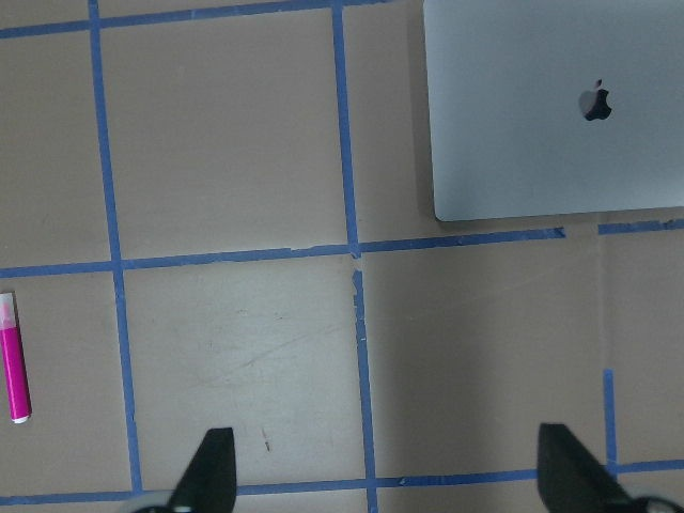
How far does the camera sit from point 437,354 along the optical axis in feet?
1.620

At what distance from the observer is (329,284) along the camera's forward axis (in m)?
0.493

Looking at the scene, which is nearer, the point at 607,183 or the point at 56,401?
the point at 607,183

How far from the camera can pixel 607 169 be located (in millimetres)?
469

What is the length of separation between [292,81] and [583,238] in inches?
12.68

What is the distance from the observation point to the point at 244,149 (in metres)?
0.488

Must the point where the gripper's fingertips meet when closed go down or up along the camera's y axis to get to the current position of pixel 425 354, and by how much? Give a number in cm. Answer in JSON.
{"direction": "down", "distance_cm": 4.0}

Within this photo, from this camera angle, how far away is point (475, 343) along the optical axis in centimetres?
49.2

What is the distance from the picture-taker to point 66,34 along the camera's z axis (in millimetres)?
486

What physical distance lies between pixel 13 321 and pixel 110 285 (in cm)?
10.7

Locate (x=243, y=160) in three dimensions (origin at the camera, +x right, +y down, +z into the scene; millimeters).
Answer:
(-102, -94, 489)

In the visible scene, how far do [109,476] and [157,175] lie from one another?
1.036 feet

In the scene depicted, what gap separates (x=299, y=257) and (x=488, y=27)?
28.3 centimetres

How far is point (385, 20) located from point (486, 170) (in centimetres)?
17.4

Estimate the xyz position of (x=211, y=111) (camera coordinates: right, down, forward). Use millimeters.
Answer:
(-133, -142, 487)

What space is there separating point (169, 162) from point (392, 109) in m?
0.227

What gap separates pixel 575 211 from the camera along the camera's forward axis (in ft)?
1.552

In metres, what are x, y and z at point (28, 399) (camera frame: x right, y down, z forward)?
(-0.330, 0.149, 0.510)

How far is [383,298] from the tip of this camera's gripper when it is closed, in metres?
0.333

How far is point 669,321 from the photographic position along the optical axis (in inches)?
19.05

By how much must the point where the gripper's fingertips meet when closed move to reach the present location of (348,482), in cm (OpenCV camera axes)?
(-1.0, 17.4, 34.5)

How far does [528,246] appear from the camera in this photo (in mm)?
484

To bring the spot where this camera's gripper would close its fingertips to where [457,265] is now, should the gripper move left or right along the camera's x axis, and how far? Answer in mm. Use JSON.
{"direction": "right", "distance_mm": 98}
